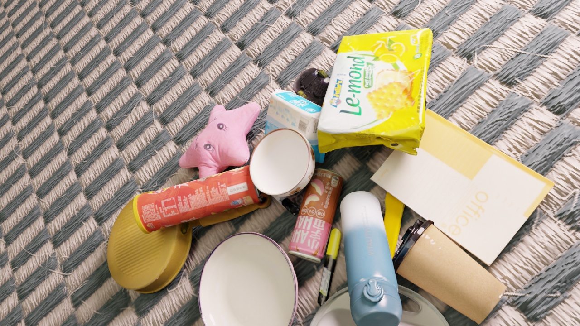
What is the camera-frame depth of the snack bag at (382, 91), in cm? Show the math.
Edge pixels: (408, 29), (408, 154)
True size across the view ≈ 20.0 cm
Size in pixels = 154 - 29 = 125 px
Focal length ≈ 420 px
Depth = focal length · true size / size in pixels = 420 · 20.0 / 125 = 67.2 cm
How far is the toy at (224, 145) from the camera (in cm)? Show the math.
Edge pixels: (252, 102), (202, 178)
True size across the view ≈ 17.7 cm
Size in pixels = √((252 - 202)² + (178 - 102)²) = 91 px
Depth = focal length · true size / size in pixels = 420 · 17.7 / 91 = 81.7 cm
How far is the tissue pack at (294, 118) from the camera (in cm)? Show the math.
Edge pixels: (265, 121), (324, 154)
True size across the view ≈ 12.2 cm
Size in pixels = √((324 - 265)² + (154 - 121)²) = 68 px
Depth = focal length · true size / size in pixels = 420 · 12.2 / 68 = 75.4 cm
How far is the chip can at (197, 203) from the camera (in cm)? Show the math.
Edge pixels: (135, 215), (252, 182)
True size across the view ≈ 21.5 cm
Size in pixels = √((252 - 135)² + (215 - 182)²) = 122 px
Depth = focal length · true size / size in pixels = 420 · 21.5 / 122 = 74.0 cm
